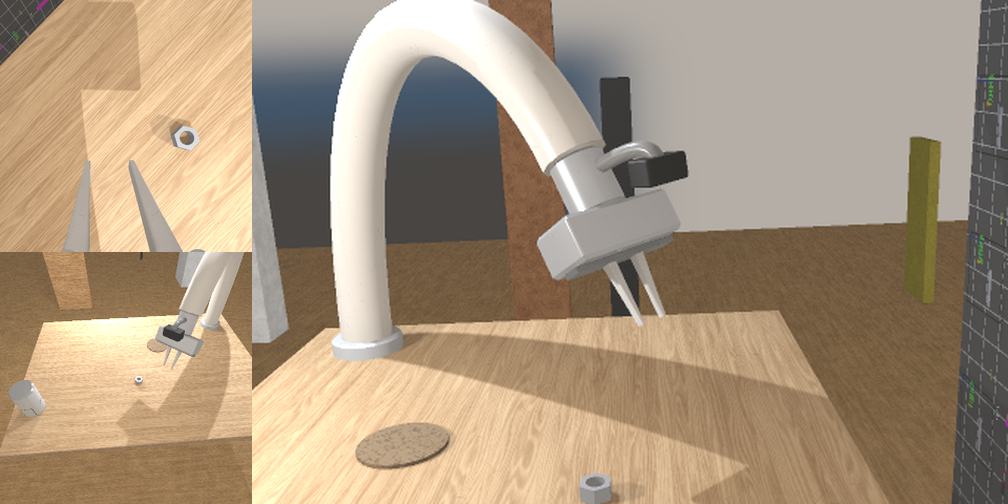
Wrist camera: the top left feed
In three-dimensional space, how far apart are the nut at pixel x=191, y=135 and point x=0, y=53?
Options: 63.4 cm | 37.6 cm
63.4 cm

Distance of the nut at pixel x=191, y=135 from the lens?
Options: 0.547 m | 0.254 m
0.254 m

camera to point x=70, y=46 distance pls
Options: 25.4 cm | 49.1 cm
25.4 cm

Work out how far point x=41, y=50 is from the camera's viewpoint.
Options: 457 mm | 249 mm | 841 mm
249 mm

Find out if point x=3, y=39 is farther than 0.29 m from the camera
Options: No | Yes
Yes

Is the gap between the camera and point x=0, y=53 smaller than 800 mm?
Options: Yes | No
Yes

